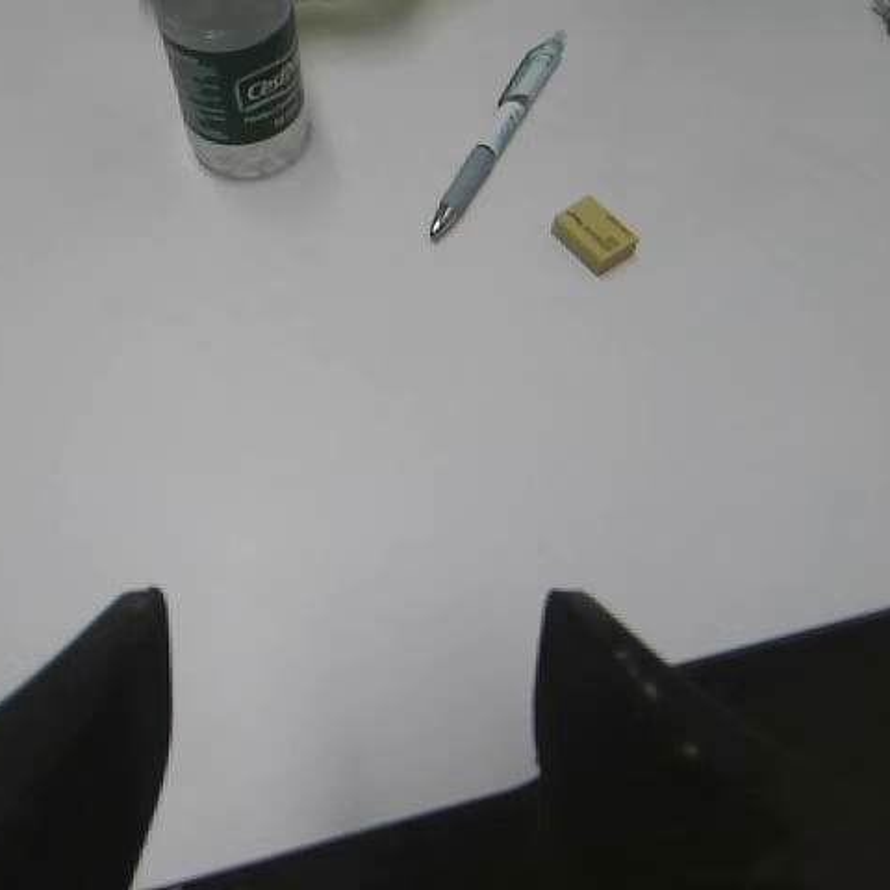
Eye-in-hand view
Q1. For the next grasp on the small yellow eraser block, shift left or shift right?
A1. Right.

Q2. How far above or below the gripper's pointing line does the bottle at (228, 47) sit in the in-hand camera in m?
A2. Up 0.080 metres.

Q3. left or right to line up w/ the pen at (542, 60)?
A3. Right.

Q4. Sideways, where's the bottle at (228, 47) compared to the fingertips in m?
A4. Left 0.046 metres.

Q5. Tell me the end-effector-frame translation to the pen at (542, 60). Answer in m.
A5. Right 0.100 metres; up 0.075 metres; forward 0.391 metres.

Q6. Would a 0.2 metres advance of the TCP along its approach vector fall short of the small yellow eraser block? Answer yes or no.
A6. Yes.

